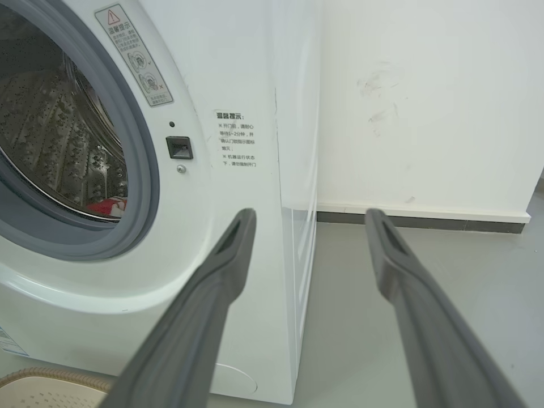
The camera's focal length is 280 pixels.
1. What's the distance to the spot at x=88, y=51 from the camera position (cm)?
approx. 25 cm
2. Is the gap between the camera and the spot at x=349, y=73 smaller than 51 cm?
no
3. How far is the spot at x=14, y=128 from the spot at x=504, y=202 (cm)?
approx. 125 cm
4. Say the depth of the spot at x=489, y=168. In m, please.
approx. 0.76 m
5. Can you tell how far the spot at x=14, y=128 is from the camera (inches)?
approx. 23 in
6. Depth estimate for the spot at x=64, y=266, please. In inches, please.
approx. 17 in
